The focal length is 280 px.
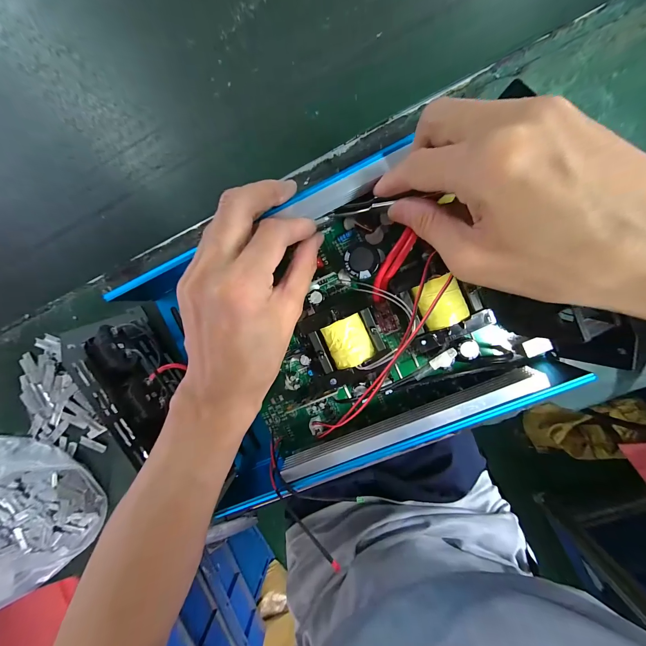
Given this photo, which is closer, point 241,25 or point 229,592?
point 241,25

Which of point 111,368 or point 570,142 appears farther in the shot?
point 111,368

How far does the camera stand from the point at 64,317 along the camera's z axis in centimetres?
29.4

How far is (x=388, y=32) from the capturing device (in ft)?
0.790

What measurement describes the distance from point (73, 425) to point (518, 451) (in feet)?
4.147

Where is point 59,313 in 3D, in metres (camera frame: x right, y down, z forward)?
(-0.277, -0.010, 0.295)

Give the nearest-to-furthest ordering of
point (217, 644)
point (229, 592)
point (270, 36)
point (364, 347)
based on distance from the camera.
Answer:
point (364, 347) → point (270, 36) → point (217, 644) → point (229, 592)

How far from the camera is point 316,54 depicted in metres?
0.251

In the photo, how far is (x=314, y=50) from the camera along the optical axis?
0.251 meters

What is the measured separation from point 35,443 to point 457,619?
1.434 ft

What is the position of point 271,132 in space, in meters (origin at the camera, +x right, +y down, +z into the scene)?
(-0.047, -0.176, 0.259)

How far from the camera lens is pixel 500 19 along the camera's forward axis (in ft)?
0.756

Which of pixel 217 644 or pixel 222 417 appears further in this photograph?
pixel 217 644

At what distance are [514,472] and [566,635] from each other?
3.457 ft

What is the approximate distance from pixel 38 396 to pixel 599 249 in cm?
46.5

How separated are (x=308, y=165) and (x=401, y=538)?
0.431 metres

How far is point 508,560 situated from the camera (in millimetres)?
337

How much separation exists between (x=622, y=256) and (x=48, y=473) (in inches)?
19.03

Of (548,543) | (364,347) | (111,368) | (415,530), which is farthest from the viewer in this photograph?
(548,543)

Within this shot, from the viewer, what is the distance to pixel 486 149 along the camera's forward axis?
0.108 meters

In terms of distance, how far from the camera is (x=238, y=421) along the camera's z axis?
18.2cm

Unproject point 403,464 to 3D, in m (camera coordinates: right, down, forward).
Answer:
(0.104, 0.184, 0.363)

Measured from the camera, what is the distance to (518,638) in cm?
19.9
